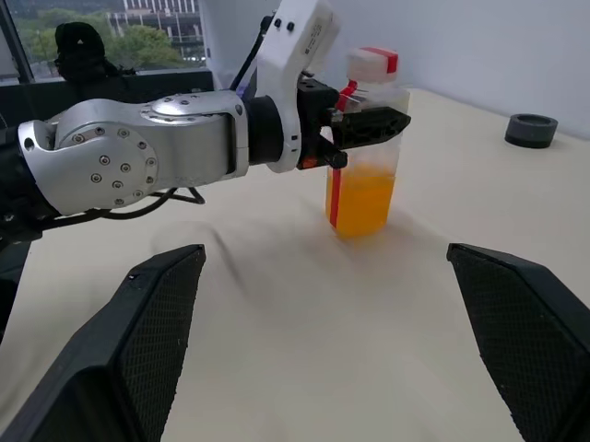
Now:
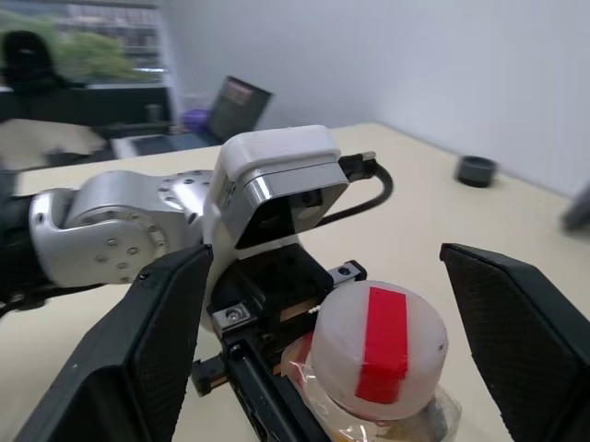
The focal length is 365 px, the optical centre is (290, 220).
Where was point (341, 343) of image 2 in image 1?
moved
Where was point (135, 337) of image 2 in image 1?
on the gripper
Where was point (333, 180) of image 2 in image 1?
moved
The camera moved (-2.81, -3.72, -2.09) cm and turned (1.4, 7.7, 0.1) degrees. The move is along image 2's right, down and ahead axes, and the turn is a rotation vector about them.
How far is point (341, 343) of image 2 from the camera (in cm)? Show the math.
Same point in image 1: it moved, so can't triangulate
Estimated depth ~ 9.5 cm
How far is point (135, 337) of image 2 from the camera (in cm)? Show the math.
Same point in image 1: it moves with the camera, so can't triangulate
Estimated depth ~ 6.1 cm
